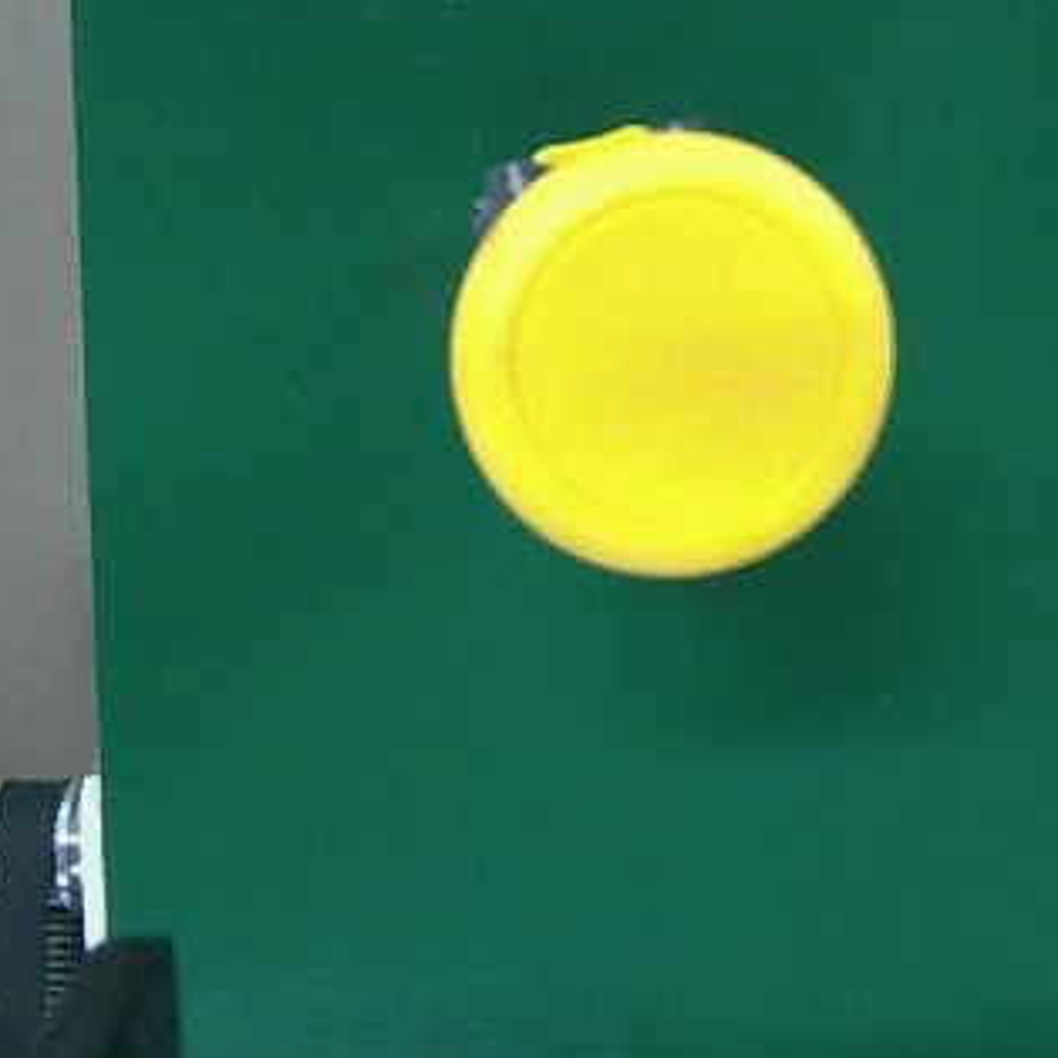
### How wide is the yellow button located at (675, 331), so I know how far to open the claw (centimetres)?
4.5

